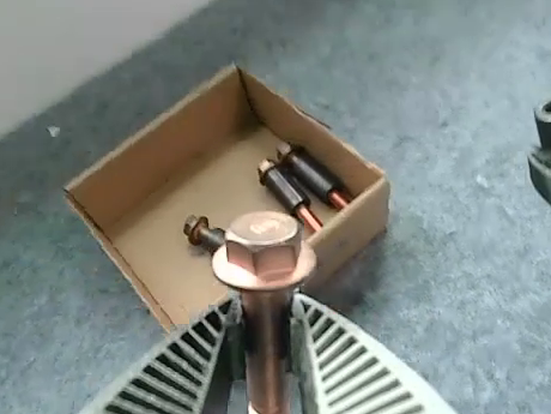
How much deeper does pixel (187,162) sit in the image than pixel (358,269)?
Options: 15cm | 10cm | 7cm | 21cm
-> 7cm
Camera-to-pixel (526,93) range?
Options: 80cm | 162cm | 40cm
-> 40cm
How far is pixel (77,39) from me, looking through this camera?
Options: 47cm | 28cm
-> 47cm
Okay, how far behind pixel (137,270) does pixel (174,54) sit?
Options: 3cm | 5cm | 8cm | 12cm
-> 12cm
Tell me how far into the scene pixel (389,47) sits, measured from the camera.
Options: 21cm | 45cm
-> 45cm
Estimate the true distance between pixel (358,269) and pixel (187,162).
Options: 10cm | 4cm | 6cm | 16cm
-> 16cm
